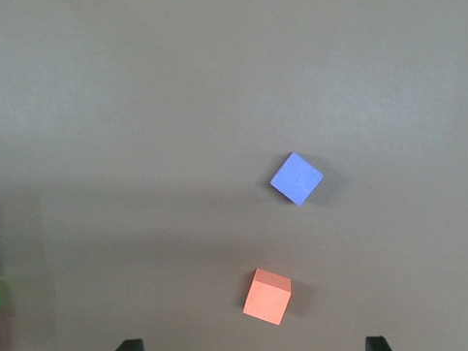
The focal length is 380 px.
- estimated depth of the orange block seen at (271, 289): 599 mm.
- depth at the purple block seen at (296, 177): 568 mm.
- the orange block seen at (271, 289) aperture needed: 64 mm.
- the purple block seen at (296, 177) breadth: 59 mm.
